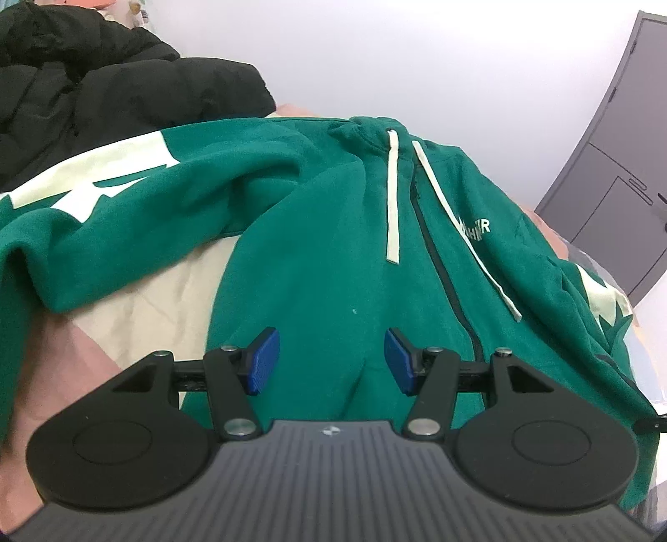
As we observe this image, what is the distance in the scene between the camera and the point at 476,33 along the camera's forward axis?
1.139 m

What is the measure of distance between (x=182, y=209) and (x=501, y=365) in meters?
0.233

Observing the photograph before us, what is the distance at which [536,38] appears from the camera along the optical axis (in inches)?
42.03

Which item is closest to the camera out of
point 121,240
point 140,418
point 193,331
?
point 140,418

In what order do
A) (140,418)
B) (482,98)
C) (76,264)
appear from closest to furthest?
1. (140,418)
2. (76,264)
3. (482,98)

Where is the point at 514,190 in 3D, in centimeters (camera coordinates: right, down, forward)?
(113.6, -47.5, 169.9)

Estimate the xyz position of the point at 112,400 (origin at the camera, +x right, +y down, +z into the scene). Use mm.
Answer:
(-57, 34, 60)

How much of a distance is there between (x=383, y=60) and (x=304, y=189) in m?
1.422

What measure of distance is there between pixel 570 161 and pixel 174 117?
82.54 inches

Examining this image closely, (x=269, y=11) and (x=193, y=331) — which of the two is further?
(x=269, y=11)

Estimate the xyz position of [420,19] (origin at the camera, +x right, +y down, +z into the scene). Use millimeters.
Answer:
(423, -1201, 1137)

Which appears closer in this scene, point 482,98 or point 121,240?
point 121,240

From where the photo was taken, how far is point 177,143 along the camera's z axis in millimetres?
304

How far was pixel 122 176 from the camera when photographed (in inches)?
10.01

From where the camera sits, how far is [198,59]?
38.0 centimetres

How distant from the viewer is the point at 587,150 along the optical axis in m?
1.338

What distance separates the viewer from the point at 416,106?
1.455m

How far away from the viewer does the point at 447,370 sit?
8.9 cm

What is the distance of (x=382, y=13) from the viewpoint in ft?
3.746

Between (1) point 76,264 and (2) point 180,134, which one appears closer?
(1) point 76,264

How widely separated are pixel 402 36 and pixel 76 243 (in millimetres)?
1617

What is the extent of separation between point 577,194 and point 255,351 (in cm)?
201.7

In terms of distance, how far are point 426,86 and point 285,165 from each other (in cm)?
144.3
